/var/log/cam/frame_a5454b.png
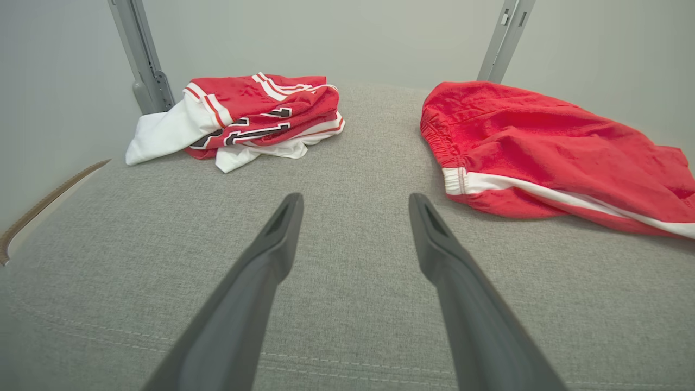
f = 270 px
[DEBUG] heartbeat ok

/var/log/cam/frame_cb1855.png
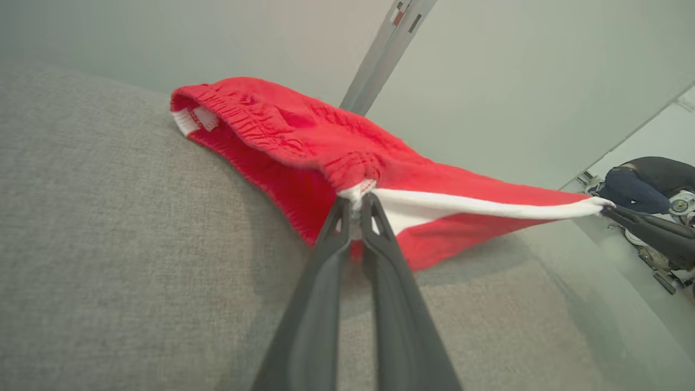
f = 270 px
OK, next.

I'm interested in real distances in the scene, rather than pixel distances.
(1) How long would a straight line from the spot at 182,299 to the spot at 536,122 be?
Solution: Approx. 0.990 metres
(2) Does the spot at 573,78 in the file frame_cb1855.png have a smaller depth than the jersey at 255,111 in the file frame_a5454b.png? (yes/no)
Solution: No
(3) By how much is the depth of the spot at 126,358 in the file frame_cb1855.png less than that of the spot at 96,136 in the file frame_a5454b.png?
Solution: 0.483 metres
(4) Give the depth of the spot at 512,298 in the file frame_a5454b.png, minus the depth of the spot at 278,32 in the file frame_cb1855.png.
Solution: -0.270 metres
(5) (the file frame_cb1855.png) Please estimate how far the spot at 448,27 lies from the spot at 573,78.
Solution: Approx. 0.423 metres
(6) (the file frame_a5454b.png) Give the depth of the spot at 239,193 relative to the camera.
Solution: Approx. 0.241 metres
